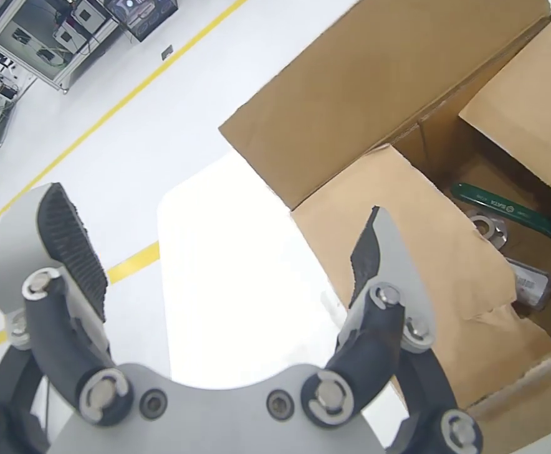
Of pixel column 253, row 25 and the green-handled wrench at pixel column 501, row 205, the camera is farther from pixel column 253, row 25.
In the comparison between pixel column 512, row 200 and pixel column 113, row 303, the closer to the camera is pixel column 512, row 200.
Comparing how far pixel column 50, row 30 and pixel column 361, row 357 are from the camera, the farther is pixel column 50, row 30.
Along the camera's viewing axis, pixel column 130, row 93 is 2.08 m out.
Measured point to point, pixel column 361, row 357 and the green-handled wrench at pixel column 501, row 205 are 0.41 m apart.
